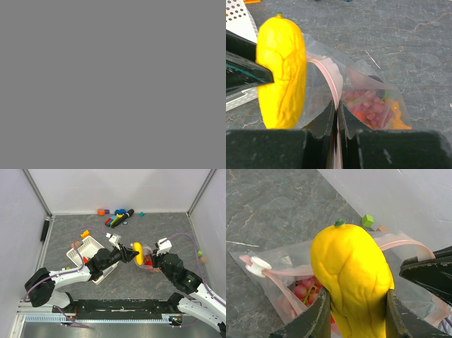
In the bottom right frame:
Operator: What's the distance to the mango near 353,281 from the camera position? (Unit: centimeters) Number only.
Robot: 12.5
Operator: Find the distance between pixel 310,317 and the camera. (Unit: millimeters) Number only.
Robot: 94
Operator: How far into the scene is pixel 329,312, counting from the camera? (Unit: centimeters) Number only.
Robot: 10.5
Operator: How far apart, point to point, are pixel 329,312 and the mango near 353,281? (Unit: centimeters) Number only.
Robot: 2.6
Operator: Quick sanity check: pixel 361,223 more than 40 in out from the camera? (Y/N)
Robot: N.
